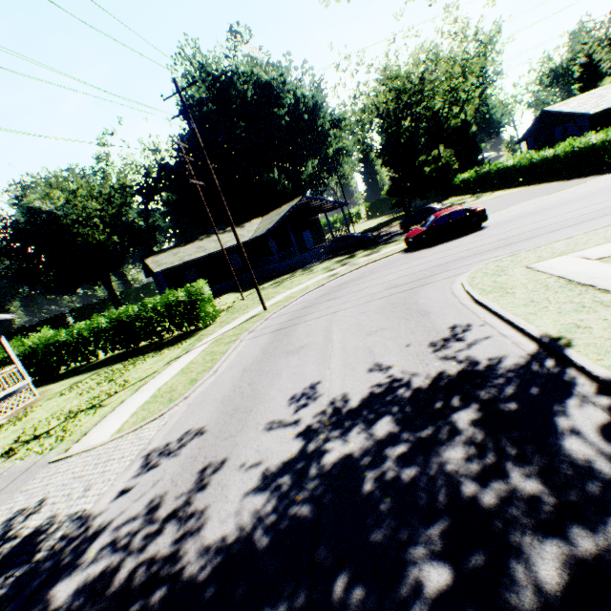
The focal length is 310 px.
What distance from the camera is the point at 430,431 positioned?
15.9 ft

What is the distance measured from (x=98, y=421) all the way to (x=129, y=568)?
22.7 ft

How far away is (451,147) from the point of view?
60062 millimetres

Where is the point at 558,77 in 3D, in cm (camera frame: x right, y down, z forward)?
(6461, -5804, 7788)

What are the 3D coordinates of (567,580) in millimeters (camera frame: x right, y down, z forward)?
(2314, 2432, 2697)

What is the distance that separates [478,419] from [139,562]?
541 cm

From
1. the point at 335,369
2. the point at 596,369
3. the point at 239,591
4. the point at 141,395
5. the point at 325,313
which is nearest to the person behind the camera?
the point at 239,591

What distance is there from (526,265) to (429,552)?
31.8ft

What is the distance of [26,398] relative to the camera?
56.6 ft

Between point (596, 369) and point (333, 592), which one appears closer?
point (333, 592)

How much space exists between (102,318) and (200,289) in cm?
684

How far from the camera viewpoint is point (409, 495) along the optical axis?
396 centimetres

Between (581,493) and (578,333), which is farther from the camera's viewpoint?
(578,333)

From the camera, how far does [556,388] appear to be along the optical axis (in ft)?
15.8

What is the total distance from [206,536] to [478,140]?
99837 mm

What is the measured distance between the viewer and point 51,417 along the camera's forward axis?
12320mm

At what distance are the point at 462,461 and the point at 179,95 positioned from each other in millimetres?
17781

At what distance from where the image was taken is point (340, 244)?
2964 cm

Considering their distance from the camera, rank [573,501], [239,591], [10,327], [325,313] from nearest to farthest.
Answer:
[573,501] < [239,591] < [325,313] < [10,327]

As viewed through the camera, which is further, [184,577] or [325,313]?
[325,313]

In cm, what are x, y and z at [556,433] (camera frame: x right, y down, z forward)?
(334, 171, 407)

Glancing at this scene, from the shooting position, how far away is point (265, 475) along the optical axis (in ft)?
16.9

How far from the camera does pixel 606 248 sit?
9031 millimetres
